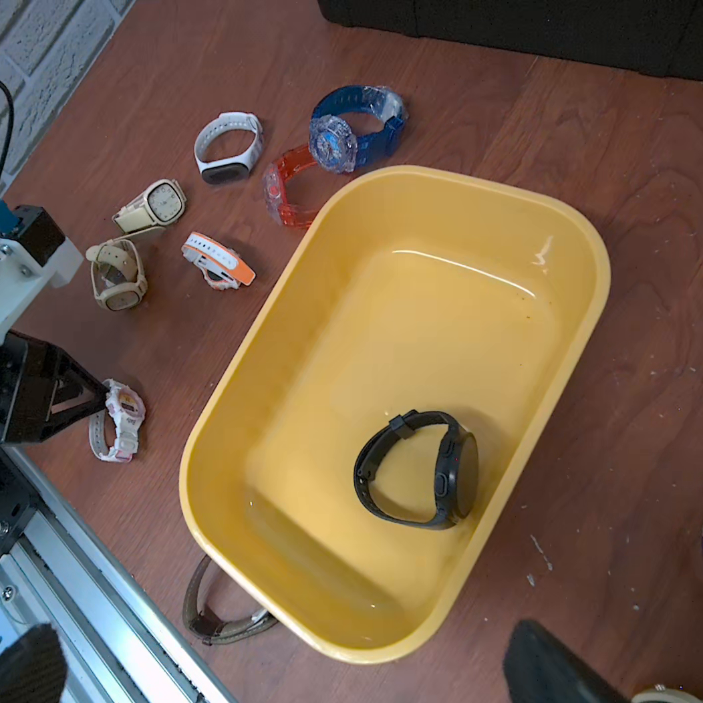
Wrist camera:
(1) Would it be wrong to deny that the blue translucent watch at pixel (341,152) is to the left of the white watch at pixel (155,210), from the camera's perspective?
Solution: No.
(2) Sweeping your eyes across from the right edge, would the cream-strapped watch at pixel (123,402) be seen before or after the midpoint?
Solution: After.
(3) Should the operator aim the camera further right or left to frame the white watch at pixel (155,210) in the middle?
Solution: Left.
(4) Suppose a robot must pull the cream-strapped watch at pixel (123,402), not push it, so it ends up further off-centre in the image. Which side of the cream-strapped watch at pixel (123,402) should the gripper hold, left or right?
Solution: Left.
(5) Taking the top-left corner as the origin, which would have the minimum y pixel coordinate, the blue translucent watch at pixel (341,152) or the cream-strapped watch at pixel (123,402)?
Solution: The blue translucent watch.
